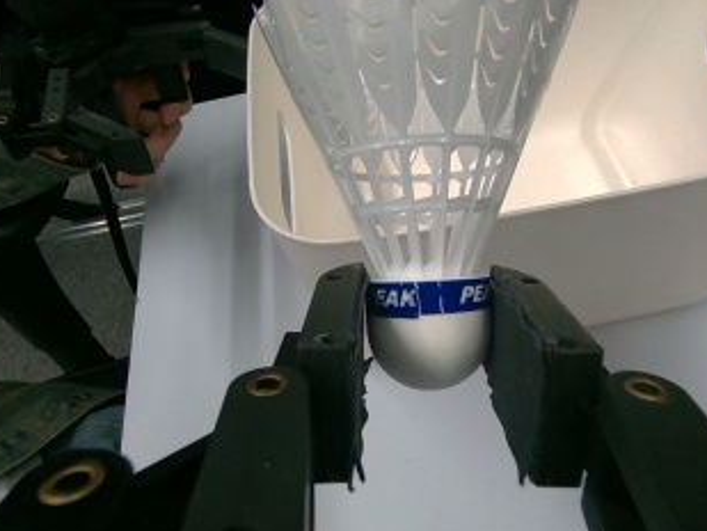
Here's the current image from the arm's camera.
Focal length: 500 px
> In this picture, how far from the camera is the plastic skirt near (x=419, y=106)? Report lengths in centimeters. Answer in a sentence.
The plastic skirt near (x=419, y=106) appears at a camera distance of 8 cm.
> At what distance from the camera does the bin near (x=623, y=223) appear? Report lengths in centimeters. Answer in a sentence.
Measured from the camera, the bin near (x=623, y=223) is 19 cm away.
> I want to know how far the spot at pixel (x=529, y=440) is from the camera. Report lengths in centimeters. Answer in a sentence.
The spot at pixel (x=529, y=440) appears at a camera distance of 8 cm.
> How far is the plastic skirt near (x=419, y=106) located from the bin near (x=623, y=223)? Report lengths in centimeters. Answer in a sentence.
A straight line from the plastic skirt near (x=419, y=106) to the bin near (x=623, y=223) would be 15 cm long.
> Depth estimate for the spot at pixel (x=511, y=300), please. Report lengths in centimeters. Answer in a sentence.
The camera sees the spot at pixel (x=511, y=300) at a depth of 9 cm.
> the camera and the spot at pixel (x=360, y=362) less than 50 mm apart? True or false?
False
